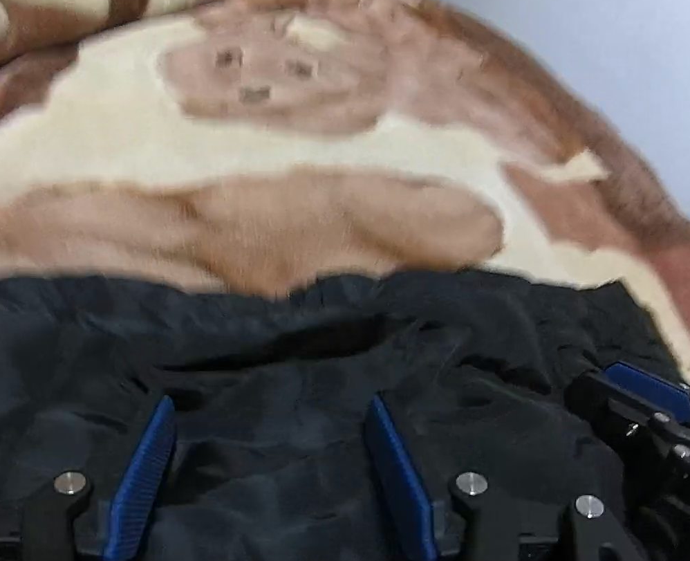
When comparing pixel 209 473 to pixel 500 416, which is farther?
pixel 500 416

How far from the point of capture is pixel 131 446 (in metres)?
0.08

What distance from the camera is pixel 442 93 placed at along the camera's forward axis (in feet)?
1.67

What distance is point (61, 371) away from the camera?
4.93 inches

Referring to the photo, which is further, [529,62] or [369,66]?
[529,62]

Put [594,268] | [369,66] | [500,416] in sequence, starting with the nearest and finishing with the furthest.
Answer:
[500,416] → [594,268] → [369,66]

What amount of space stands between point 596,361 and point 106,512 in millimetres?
221

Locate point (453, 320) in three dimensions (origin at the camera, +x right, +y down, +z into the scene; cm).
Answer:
(4.5, 1.6, 17.1)

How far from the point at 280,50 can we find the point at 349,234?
12.38 inches

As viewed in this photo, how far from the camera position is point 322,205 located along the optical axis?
29.2 centimetres

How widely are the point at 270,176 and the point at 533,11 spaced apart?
1.60 m

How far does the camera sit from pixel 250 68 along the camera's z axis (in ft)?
1.34

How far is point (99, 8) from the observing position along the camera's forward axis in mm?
370

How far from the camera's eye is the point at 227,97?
1.194ft

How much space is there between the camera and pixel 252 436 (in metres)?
0.12

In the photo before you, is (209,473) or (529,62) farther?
(529,62)

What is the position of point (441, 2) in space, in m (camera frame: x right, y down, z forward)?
(0.258, -0.648, 0.834)

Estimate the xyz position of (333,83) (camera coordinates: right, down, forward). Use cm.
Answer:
(-0.6, -21.6, 43.4)

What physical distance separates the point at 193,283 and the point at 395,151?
0.749 feet

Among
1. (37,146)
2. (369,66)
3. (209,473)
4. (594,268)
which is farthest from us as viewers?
(369,66)

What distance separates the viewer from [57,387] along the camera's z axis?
12.1 cm

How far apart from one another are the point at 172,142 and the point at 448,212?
22.5 cm

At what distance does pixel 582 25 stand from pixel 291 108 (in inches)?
54.12
